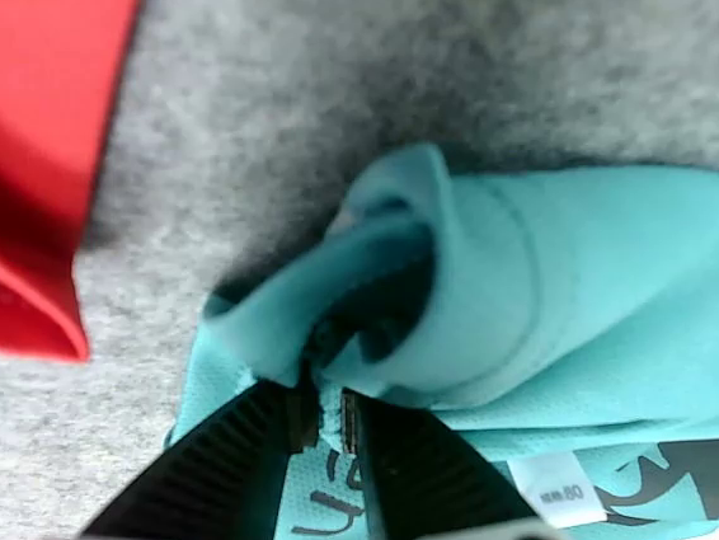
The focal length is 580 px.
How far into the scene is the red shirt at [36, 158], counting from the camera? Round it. 7 cm
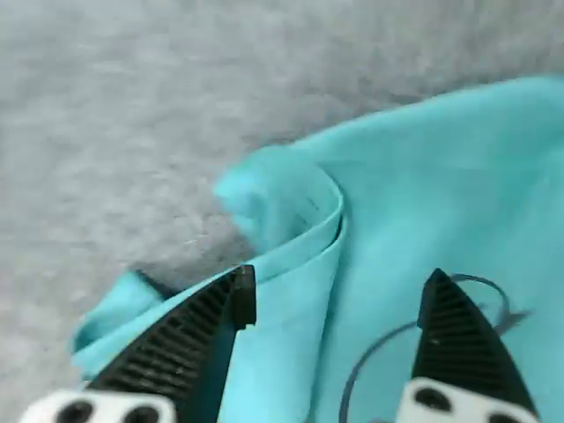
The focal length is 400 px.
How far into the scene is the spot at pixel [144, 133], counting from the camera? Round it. 15 cm
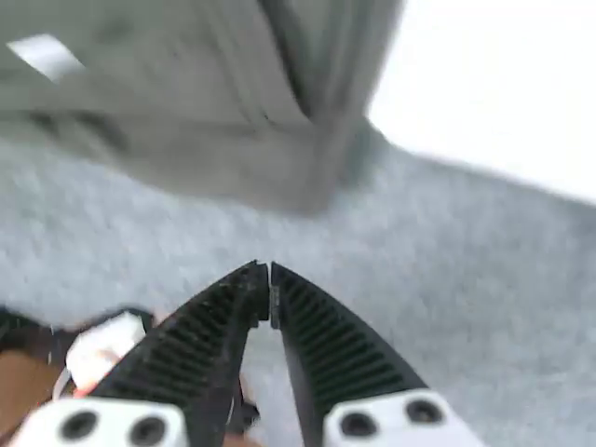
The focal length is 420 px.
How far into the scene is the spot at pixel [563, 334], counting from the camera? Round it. 22 cm
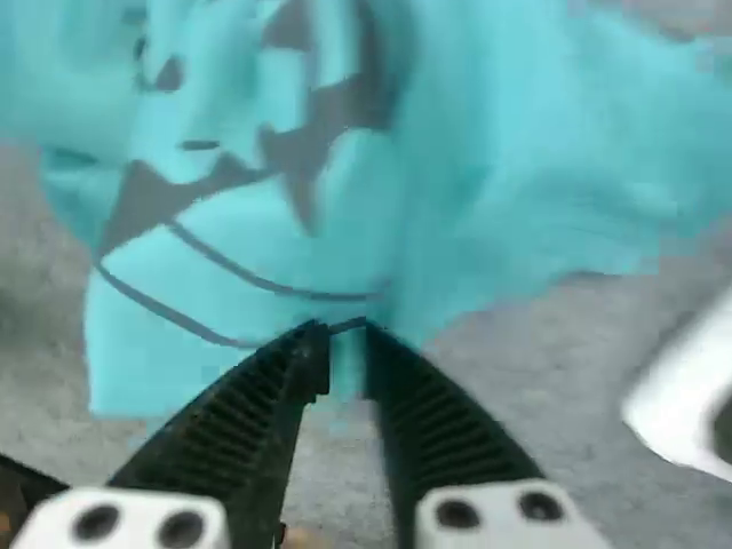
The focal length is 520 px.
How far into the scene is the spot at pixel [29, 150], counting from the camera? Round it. 18 cm
